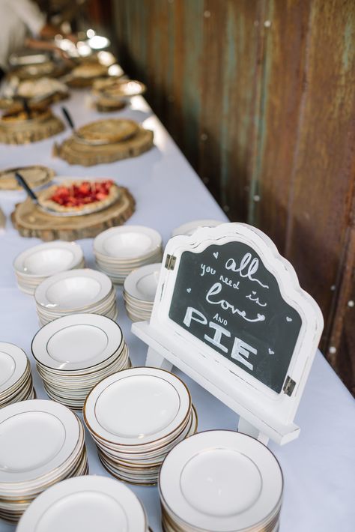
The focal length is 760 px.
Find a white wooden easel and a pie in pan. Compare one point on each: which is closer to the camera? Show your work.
White wooden easel: at (217, 367), depth ~ 136.6 cm
Pie in pan: at (79, 196), depth ~ 199.0 cm
Compare the depths: 136.6 < 199.0
Closer to the camera: white wooden easel
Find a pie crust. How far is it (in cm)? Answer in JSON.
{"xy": [78, 208], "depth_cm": 192.5}
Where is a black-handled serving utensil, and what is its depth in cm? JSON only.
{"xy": [27, 188], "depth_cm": 195.8}
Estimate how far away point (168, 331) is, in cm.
143.3
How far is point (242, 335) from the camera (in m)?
1.335
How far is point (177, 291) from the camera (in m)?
1.421
